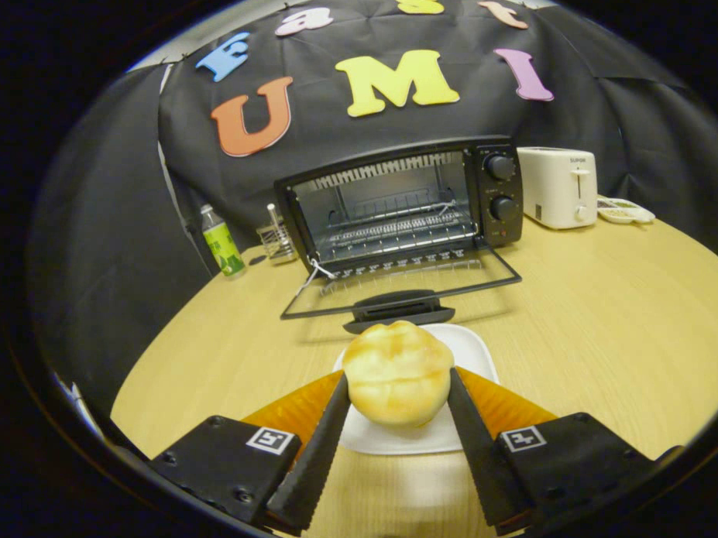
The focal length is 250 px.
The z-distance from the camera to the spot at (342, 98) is 59.8 centimetres.
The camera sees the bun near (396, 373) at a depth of 12.1 centimetres.
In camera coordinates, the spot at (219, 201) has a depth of 76.1 centimetres.
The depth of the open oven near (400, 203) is 52.4 centimetres.
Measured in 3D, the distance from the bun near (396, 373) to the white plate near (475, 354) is 10.4 centimetres.
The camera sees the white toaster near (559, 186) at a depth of 29.3 centimetres.
